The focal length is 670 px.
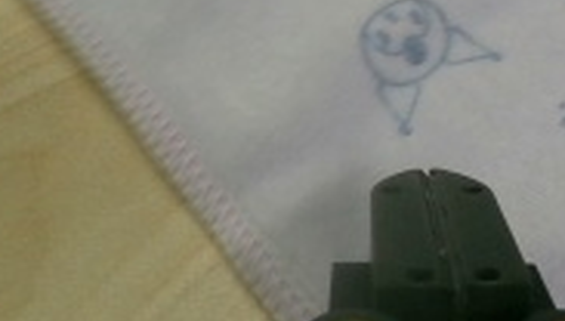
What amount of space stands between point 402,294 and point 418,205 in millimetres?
21

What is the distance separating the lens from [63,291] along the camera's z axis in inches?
4.55

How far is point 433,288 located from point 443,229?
14 millimetres

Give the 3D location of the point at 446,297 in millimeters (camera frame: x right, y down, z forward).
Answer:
(19, 16, 74)

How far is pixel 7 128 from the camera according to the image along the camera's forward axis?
13.0 centimetres

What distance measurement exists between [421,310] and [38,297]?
69 mm

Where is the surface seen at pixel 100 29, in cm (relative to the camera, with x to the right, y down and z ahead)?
(-3.2, -2.3, 12.4)

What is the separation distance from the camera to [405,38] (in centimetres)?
13.6

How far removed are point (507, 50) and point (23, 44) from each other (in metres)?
0.099

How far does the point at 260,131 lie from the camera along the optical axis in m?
0.117

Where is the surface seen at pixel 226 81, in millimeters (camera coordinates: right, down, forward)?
(-9, -14, 122)

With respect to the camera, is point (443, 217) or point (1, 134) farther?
point (1, 134)

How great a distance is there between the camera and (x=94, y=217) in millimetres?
122

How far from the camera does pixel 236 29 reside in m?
0.130

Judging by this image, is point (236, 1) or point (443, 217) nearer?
point (443, 217)

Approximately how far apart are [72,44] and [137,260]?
0.130 ft

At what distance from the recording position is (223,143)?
113 millimetres

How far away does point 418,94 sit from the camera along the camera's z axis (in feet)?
0.427

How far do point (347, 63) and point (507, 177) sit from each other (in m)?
0.038

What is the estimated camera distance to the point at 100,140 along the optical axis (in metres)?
0.116
